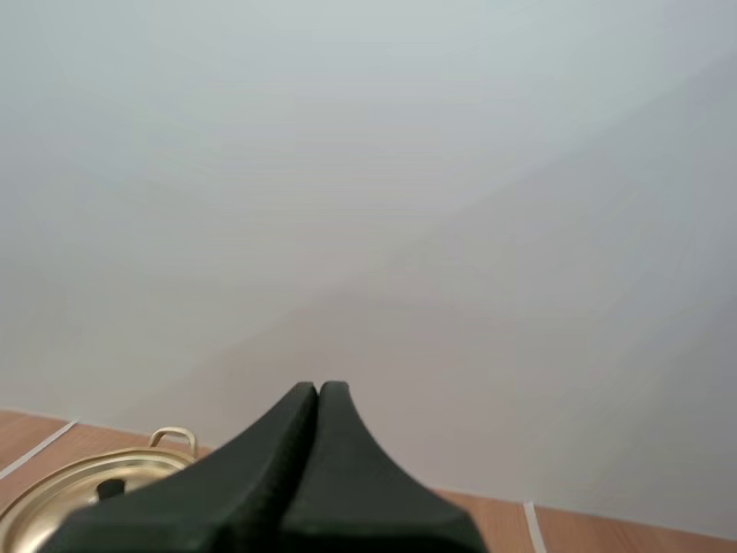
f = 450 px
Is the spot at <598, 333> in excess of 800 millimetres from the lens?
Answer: No.
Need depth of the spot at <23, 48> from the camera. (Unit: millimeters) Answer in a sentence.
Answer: From where the picture was taken, the spot at <23, 48> is about 461 millimetres away.
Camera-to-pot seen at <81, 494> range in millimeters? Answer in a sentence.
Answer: From the viewpoint of this photo, the pot seen at <81, 494> is 390 millimetres away.
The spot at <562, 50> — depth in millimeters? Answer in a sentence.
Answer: In this image, the depth of the spot at <562, 50> is roughly 416 millimetres.
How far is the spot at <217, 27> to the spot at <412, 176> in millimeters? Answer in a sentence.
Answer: The distance of the spot at <217, 27> from the spot at <412, 176> is about 243 millimetres.
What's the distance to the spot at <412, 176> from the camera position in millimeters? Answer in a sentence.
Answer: The spot at <412, 176> appears at a camera distance of 467 millimetres.
